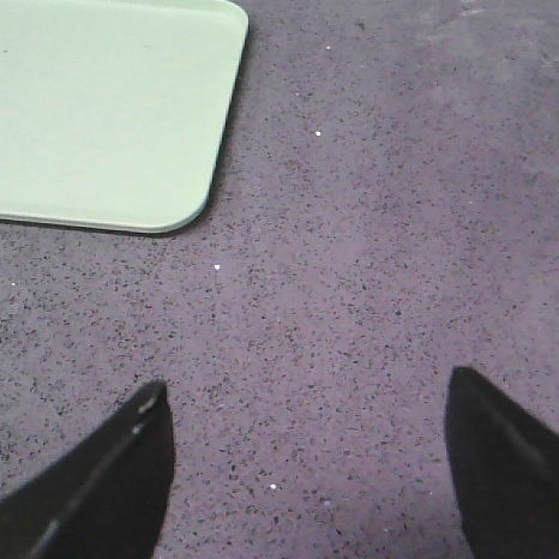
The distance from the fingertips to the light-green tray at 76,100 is 0.414 metres.
